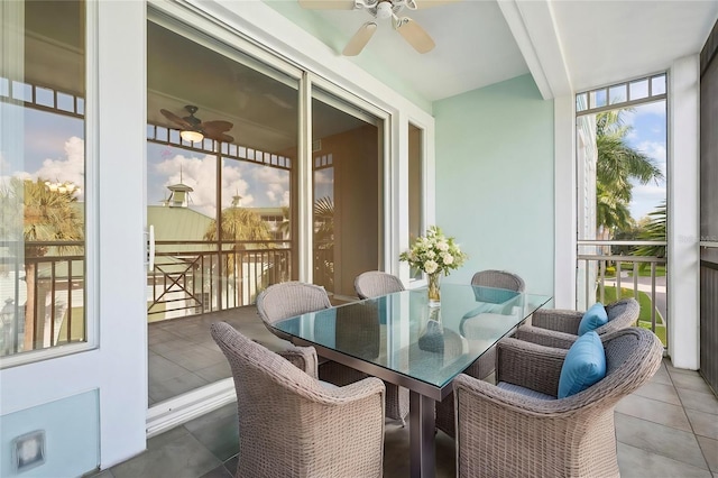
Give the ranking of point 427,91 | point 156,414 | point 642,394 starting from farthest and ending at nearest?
point 427,91, point 642,394, point 156,414

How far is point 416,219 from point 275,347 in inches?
94.8

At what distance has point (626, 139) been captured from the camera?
3.22 metres

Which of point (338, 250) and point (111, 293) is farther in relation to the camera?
point (338, 250)

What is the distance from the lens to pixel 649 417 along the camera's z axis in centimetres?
202

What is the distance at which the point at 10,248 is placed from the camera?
1.39 metres

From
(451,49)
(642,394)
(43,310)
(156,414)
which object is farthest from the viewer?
(451,49)

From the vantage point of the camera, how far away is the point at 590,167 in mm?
3488

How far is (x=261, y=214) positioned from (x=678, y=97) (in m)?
4.18

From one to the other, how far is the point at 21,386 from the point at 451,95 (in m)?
4.69

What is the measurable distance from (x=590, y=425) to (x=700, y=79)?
3461mm

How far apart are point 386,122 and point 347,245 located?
158 cm

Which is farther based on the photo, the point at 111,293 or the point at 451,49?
the point at 451,49

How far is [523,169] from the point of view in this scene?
3.69 meters

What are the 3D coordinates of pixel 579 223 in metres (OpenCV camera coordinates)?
(2.46, -0.17, 3.48)

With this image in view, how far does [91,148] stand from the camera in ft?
5.16

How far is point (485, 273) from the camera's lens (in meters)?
3.12

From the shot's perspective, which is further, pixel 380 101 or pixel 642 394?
pixel 380 101

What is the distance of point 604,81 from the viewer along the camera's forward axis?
3205 mm

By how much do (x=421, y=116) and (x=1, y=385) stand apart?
4.28 metres

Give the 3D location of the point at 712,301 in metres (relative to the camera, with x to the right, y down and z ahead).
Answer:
(2.77, 0.49, 2.44)

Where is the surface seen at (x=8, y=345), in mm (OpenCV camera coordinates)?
(-1561, 472, 1389)

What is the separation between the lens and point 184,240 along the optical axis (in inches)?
128
